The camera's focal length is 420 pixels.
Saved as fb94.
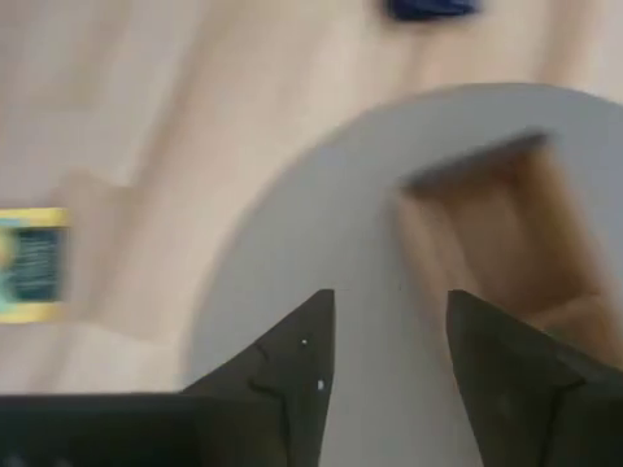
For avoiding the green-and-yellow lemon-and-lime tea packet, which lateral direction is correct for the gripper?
Right.
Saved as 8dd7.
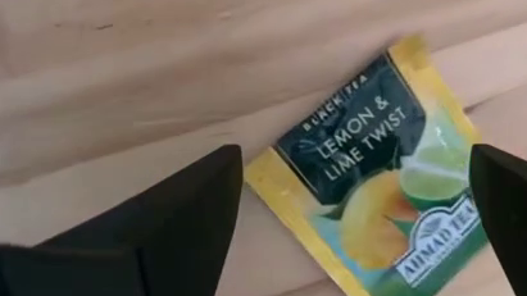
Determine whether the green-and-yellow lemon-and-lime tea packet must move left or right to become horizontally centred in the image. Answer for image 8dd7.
Left.
